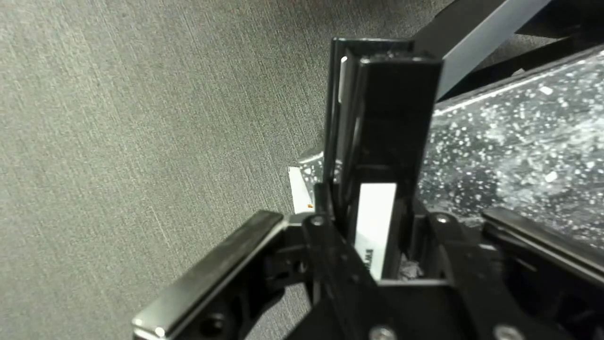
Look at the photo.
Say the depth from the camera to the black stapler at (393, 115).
118 millimetres.
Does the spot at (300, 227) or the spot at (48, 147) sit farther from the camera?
The spot at (48, 147).
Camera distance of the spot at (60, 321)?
1274 millimetres.
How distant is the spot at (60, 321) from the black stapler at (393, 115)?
1585 millimetres.
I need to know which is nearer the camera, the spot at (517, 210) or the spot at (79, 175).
The spot at (517, 210).
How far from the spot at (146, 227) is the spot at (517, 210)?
1167 millimetres.
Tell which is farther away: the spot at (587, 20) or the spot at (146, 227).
The spot at (146, 227).
